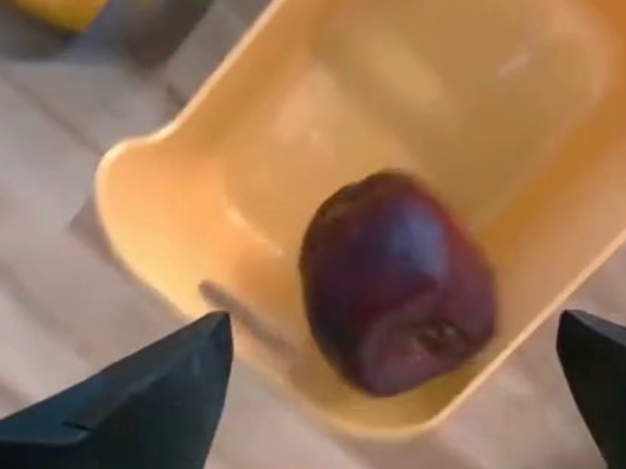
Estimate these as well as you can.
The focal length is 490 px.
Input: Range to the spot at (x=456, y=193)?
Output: Maybe 22.6 cm.
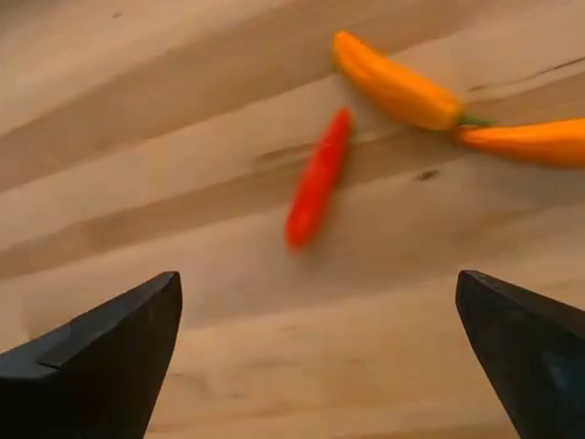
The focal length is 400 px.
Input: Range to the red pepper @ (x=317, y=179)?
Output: Maybe 15.4 cm.
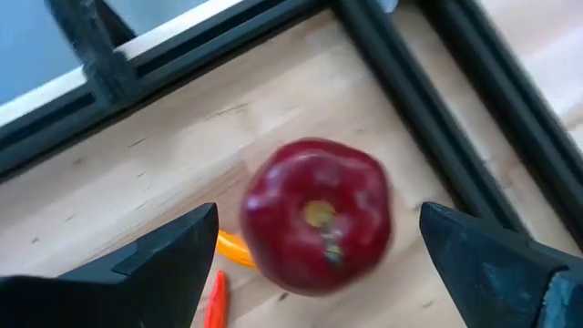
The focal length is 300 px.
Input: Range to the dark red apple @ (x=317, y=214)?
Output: Maybe 10.8 cm.
